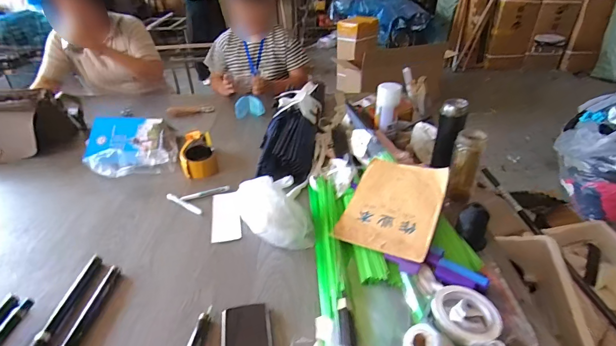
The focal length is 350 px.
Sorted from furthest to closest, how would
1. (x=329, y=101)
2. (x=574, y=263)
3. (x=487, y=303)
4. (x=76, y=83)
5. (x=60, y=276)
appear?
(x=76, y=83) > (x=329, y=101) > (x=574, y=263) > (x=60, y=276) > (x=487, y=303)

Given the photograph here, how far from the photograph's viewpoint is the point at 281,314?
0.61m

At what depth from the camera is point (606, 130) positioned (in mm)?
1844

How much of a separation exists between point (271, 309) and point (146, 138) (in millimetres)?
688

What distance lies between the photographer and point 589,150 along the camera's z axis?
6.564 ft

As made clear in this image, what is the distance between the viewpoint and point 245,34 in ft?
5.25

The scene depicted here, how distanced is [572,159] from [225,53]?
207.2 centimetres

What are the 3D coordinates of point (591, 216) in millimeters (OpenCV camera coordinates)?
(1616, 246, 2000)

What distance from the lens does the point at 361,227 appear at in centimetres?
72.3

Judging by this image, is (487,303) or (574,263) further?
(574,263)

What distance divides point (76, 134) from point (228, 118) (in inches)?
20.18

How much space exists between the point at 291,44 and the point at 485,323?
1.29 m

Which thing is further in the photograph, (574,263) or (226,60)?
(226,60)

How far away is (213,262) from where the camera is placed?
71.5 centimetres

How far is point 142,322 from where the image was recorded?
23.70 inches

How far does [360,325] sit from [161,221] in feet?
1.70

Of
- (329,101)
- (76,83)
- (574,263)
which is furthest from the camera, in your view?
(76,83)

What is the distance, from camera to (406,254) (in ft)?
2.14

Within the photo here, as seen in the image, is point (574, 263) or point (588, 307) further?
point (574, 263)

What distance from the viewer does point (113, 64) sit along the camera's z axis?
1.52 metres

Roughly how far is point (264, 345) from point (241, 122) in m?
0.87

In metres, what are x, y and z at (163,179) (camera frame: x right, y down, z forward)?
(-0.392, 0.017, 0.953)

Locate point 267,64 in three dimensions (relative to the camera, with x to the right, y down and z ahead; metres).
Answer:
(-0.172, -0.464, 1.497)
